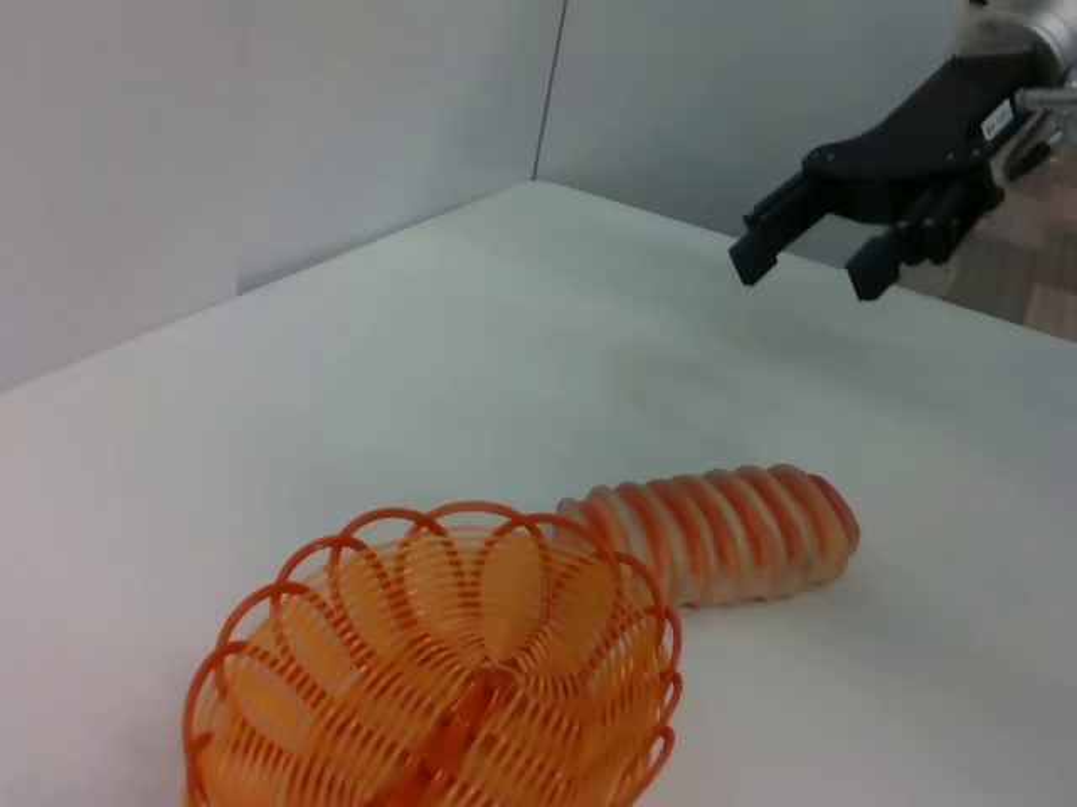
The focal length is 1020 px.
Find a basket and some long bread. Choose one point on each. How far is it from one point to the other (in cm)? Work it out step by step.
Basket: pixel (446, 675), depth ≈ 34.6 cm
Long bread: pixel (724, 530), depth ≈ 40.1 cm
Offset in the image plane ≈ 11.2 cm
Depth offset = 40.1 - 34.6 = 5.5 cm
Total distance = √(offset in the image plane² + depth offset²) = √(11.2² + 5.5²) = 12.5 cm
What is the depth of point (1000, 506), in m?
0.524
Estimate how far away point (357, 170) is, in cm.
65.7
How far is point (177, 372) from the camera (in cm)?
51.2
